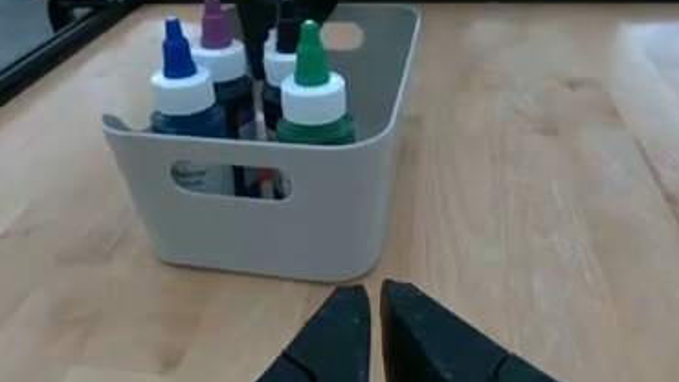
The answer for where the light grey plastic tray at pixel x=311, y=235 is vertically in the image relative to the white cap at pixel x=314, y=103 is down.
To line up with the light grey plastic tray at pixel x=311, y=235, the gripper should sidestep left.
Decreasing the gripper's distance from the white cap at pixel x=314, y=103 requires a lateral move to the left.
